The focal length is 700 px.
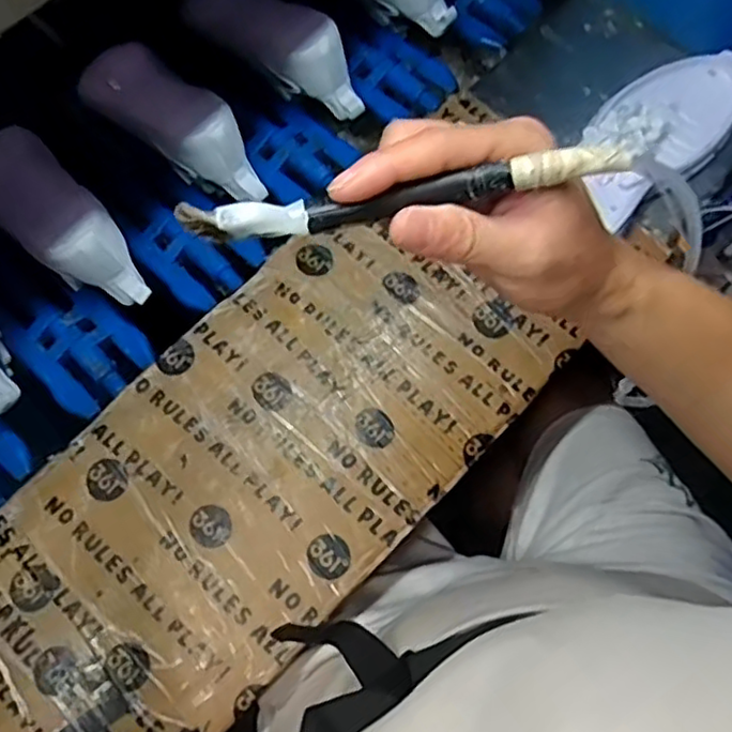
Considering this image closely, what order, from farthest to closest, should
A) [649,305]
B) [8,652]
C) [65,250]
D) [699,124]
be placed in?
[699,124] → [65,250] → [8,652] → [649,305]

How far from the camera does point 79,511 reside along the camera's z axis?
53.4 cm

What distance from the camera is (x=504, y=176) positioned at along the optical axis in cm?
28.4

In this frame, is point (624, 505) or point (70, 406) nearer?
point (70, 406)

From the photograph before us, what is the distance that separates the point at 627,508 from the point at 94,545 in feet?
1.596

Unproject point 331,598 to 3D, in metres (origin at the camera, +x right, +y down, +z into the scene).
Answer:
(-0.027, 0.177, 0.529)

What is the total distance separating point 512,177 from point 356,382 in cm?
31.7

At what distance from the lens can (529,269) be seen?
0.296m

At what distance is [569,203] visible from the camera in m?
0.300

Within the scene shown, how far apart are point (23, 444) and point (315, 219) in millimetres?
431

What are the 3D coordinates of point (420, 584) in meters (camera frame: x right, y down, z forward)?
(0.044, 0.182, 0.584)

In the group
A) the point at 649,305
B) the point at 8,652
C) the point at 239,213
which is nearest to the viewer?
the point at 239,213

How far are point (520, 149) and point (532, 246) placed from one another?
0.132 ft

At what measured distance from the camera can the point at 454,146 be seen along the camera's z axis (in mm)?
281

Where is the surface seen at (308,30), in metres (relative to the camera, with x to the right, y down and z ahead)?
(-0.053, -0.309, 0.638)

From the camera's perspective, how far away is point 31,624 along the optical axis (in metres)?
0.507

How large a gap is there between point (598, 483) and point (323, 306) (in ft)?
1.101

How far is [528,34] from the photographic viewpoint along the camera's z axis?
711 millimetres

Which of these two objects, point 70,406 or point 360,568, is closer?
point 360,568

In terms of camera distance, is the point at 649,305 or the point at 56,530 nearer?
the point at 649,305

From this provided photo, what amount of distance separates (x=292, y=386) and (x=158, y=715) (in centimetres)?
26.3

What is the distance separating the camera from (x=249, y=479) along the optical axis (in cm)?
54.6

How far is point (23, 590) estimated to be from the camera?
514 mm
